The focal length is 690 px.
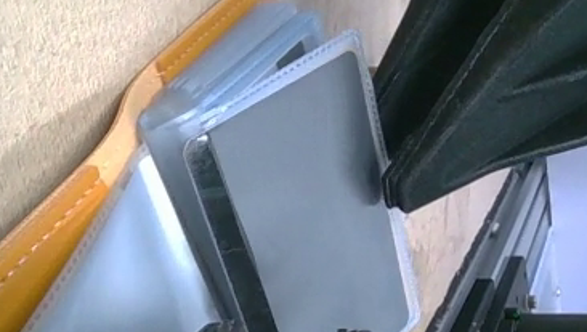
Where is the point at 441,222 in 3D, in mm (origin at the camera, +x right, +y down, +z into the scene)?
(80, 30, 367)

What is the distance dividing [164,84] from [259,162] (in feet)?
0.098

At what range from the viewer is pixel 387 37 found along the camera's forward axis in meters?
0.310

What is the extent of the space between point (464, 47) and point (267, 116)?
0.223 ft

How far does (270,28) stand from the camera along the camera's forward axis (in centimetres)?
17.6

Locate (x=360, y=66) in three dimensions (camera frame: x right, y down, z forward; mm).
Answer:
(16, -24, 168)

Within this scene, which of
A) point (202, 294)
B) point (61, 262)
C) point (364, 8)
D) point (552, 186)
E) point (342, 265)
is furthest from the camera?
point (552, 186)

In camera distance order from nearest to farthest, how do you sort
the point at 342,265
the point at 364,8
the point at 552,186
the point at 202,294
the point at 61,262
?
the point at 61,262 < the point at 202,294 < the point at 342,265 < the point at 364,8 < the point at 552,186

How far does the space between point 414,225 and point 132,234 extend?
0.701 ft

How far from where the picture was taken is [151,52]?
16.2cm

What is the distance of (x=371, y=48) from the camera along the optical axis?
0.289m

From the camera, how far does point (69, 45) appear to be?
14.0 centimetres

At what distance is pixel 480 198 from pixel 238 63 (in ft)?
1.074

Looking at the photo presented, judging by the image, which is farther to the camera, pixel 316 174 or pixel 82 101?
pixel 316 174

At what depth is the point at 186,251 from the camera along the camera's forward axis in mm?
143

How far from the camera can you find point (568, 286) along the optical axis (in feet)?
2.332

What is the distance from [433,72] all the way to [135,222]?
0.095 meters

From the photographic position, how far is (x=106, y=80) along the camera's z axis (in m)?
0.148

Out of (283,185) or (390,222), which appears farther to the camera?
(390,222)

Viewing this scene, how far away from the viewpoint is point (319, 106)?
0.159m

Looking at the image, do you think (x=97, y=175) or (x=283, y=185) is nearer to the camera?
(x=97, y=175)

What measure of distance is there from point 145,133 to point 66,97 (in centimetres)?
1.6

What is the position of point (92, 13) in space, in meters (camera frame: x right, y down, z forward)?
(-0.041, -0.031, 0.146)
